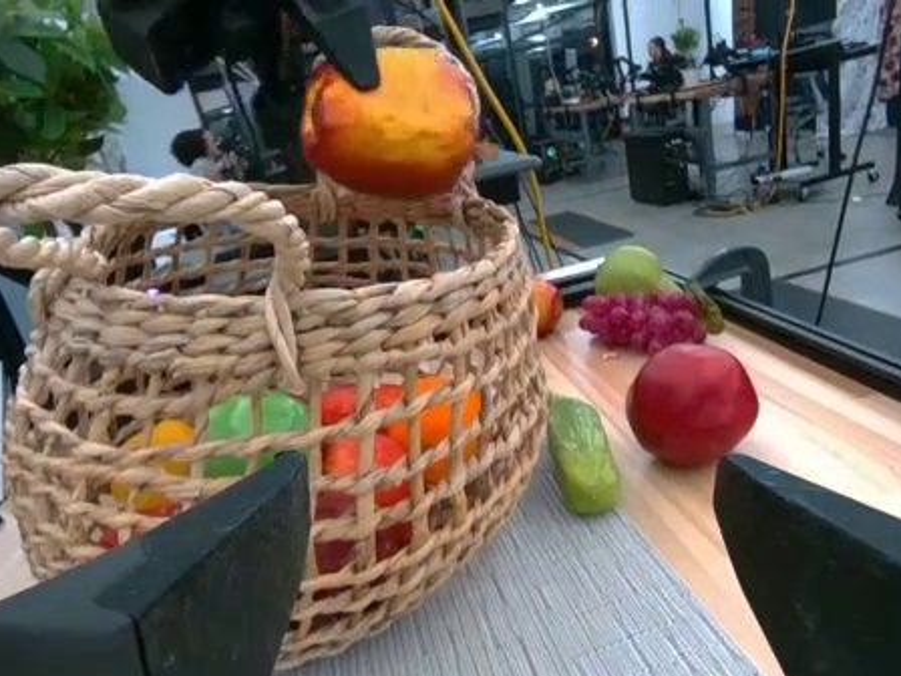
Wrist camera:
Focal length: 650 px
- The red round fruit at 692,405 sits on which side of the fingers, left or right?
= right
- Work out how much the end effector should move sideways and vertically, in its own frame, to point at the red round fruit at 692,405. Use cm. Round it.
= 13 right, 11 down
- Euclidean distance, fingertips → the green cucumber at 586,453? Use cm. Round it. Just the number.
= 30
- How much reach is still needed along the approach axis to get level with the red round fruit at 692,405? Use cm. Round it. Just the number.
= 27
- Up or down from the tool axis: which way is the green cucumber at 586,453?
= down
